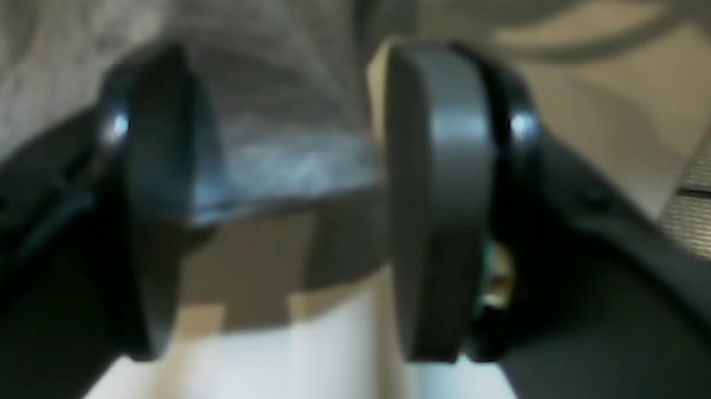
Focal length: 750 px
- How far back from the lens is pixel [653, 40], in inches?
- 6.2 inches.
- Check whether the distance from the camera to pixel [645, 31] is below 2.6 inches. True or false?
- False.
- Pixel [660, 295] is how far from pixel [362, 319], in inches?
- 3.4 inches.
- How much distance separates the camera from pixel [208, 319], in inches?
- 6.1 inches.
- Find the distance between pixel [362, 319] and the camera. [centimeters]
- 15.3 centimeters.
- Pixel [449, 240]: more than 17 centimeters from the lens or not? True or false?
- False.
